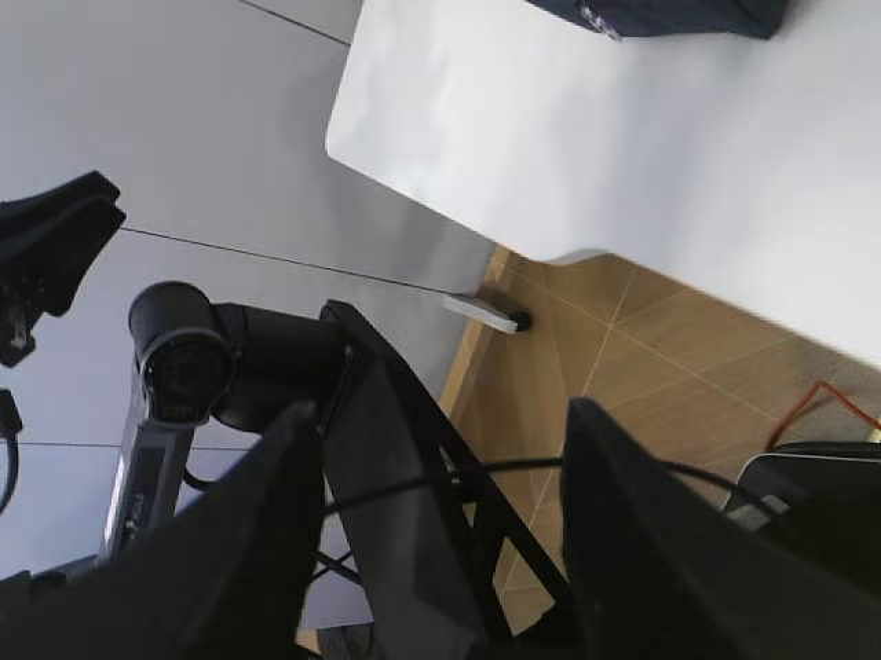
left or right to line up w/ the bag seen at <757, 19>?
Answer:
Right.
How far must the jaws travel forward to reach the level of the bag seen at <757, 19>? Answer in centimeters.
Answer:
24.5 cm.
